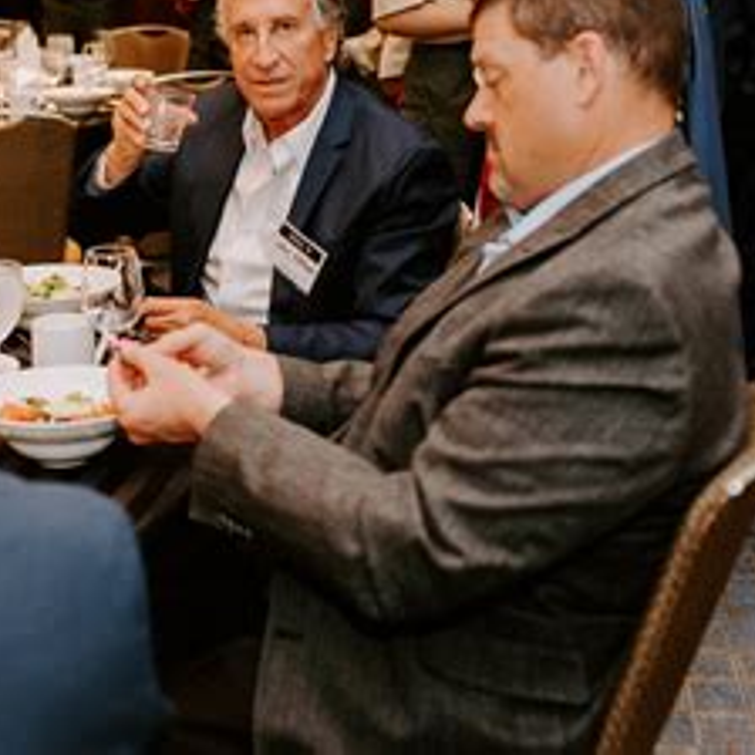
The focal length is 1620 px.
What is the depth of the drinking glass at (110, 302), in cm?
252.1
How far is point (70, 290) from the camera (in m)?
2.774
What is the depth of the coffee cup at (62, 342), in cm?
237.0
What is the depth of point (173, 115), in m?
2.967
